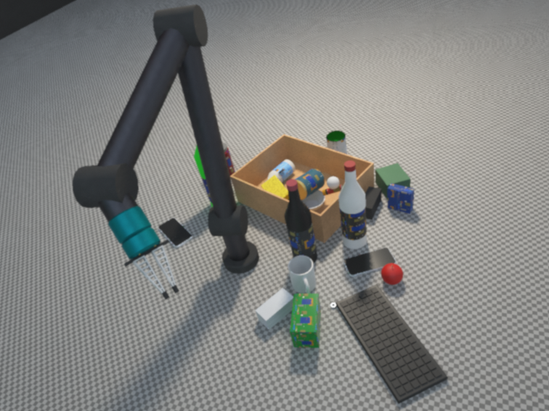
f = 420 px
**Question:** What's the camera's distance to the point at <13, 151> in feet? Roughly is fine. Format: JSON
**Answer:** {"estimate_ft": 7}

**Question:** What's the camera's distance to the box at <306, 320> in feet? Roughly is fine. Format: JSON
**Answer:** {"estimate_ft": 3}

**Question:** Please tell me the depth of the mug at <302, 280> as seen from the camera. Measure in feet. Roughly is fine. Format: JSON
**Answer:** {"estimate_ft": 4}

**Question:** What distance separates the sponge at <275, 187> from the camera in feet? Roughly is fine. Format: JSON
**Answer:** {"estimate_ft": 5}

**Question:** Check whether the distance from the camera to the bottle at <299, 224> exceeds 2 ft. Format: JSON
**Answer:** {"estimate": true}

